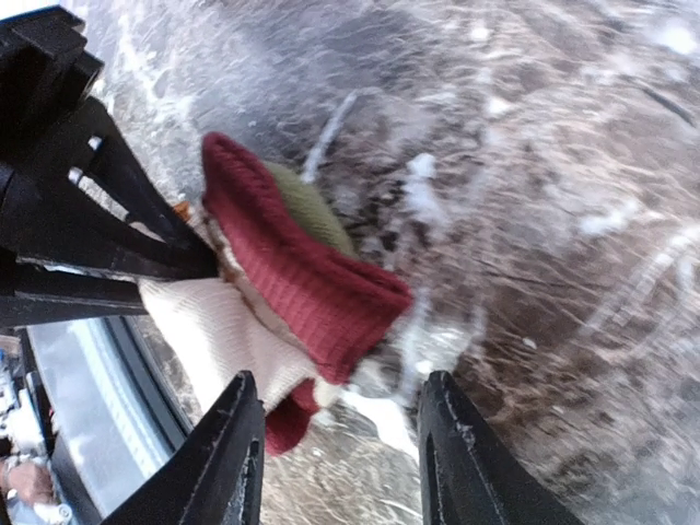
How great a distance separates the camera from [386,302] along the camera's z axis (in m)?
0.094

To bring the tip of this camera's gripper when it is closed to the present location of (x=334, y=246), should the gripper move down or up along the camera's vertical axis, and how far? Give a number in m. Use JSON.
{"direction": "up", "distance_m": 0.035}

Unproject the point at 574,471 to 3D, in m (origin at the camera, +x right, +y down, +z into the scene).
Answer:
(0.063, 0.056, 0.076)

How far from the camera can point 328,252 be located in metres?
0.096

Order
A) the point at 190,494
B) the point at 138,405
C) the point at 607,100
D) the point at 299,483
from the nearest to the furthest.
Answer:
the point at 190,494, the point at 607,100, the point at 299,483, the point at 138,405

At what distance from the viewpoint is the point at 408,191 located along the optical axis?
98 mm

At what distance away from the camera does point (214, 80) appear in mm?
141

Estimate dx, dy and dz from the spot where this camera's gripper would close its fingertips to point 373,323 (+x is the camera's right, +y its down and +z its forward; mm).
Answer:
(8, -14, 15)

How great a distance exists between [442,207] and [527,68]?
0.139ft

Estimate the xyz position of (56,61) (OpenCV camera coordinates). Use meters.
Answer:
(-0.070, -0.050, 0.065)

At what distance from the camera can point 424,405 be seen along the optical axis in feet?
0.278

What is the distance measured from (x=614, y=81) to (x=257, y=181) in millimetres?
95

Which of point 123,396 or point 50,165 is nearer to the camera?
point 50,165

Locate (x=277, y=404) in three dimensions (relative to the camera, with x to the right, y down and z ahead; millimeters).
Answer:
(-19, 44, 111)

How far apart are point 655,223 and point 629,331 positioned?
0.083 feet

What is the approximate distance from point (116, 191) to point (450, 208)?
10.9cm

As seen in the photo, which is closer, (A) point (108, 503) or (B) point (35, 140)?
(B) point (35, 140)

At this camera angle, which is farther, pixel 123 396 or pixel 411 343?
pixel 123 396

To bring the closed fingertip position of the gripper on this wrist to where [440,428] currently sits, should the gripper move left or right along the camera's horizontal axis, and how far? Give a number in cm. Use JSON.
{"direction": "right", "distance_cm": 2.0}

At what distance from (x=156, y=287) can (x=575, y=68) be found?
13.4 centimetres

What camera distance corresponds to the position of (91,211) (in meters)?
0.081

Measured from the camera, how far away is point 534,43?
7.2 centimetres

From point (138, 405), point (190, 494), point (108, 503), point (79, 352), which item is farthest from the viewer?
point (108, 503)

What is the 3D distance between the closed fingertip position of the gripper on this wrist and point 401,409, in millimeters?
34

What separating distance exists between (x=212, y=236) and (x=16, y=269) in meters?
0.069

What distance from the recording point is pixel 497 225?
85 mm

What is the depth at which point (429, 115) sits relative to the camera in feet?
0.300
